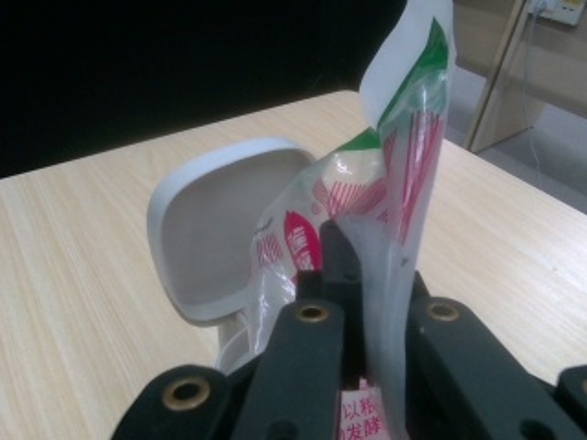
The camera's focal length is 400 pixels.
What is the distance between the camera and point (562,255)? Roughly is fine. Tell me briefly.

Judging by eye, point (562,255) is 37 cm from the camera.

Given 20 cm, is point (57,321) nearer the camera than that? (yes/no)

No

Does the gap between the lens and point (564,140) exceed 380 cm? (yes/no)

No

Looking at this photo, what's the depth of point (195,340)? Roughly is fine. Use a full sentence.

The distance between the camera and point (195,340) comes out to 29 cm.

